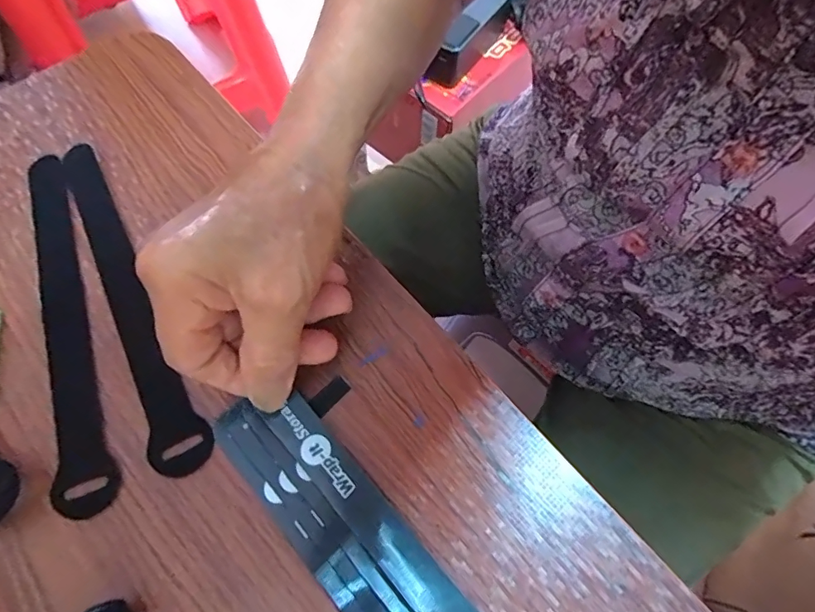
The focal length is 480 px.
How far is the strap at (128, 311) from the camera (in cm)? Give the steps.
Edges: (88, 145), (185, 475)
Physical span ~ 17.7 cm
Span in the image = sqrt((185 - 88)**2 + (475 - 145)**2) = 344 px
Distance from the camera = focal length * physical span / span in the image = 480 * 17.7 / 344 = 24.7 cm
